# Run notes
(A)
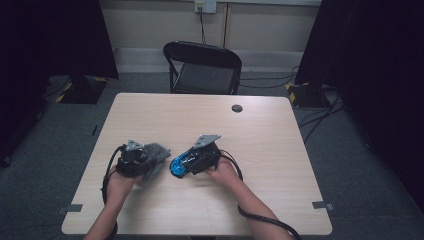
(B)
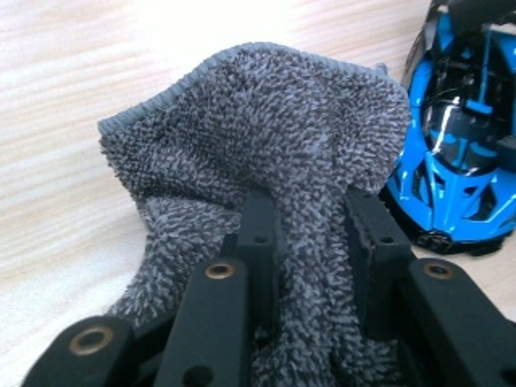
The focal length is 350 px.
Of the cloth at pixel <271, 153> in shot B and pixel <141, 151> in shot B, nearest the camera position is the cloth at pixel <271, 153> in shot B.
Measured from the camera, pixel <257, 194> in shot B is 9.2 centimeters away.
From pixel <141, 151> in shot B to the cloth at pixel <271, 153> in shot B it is 4.6 centimeters.
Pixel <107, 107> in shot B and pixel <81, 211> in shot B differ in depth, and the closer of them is pixel <81, 211> in shot B.
